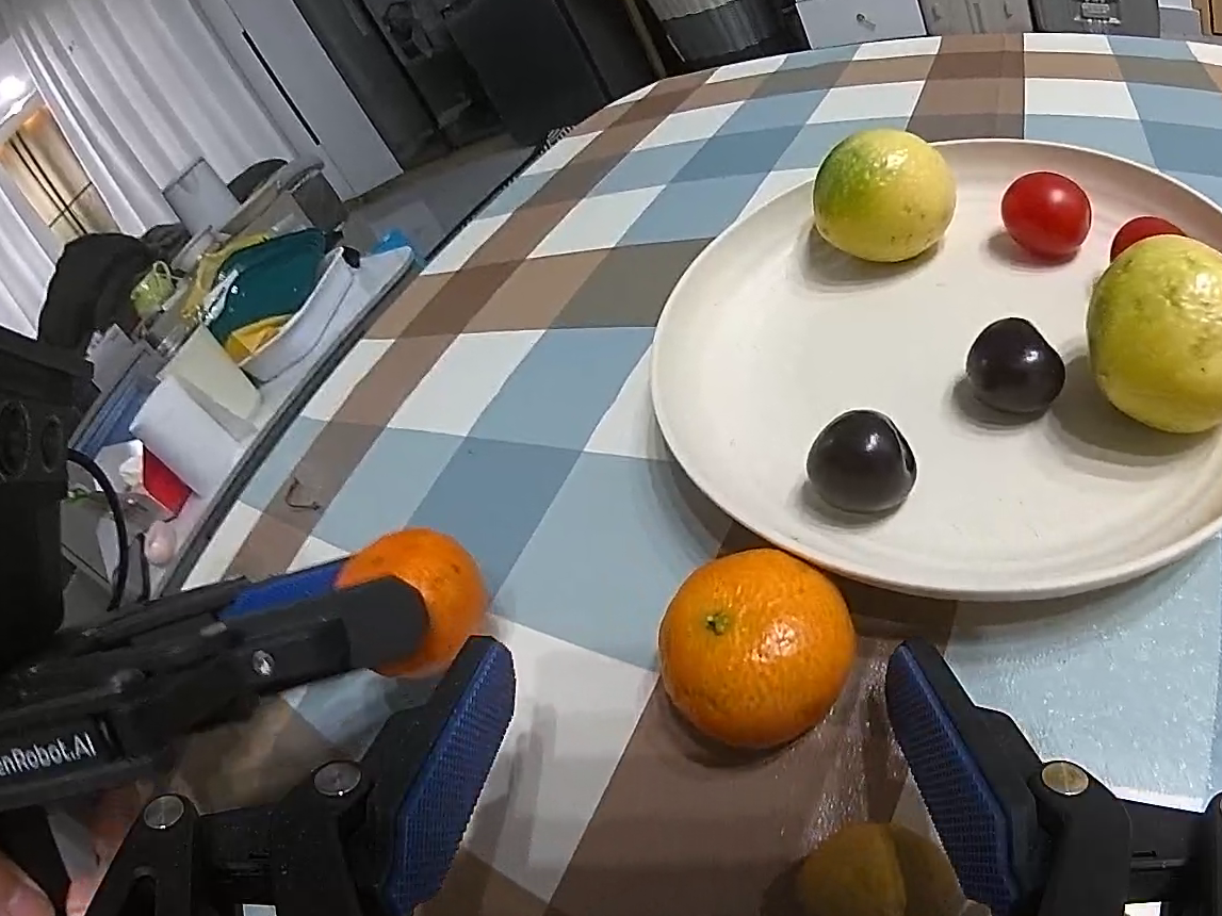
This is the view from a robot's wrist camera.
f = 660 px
1. Where is the plate at x=778, y=331 relative to the pale yellow-green fruit at x=1175, y=312 in the image, left or right?
left
2. In the wrist camera image, does the pale yellow-green fruit at x=1175, y=312 need to be moved right or left to be at the orange at x=754, y=639?
left
3. Compared with 1.9 inches, is the orange at x=754, y=639 wider? (Y/N)
N
4. Judging by the image, which way, down or up, should the plate at x=778, y=331 go to reach the orange at x=754, y=639?
down
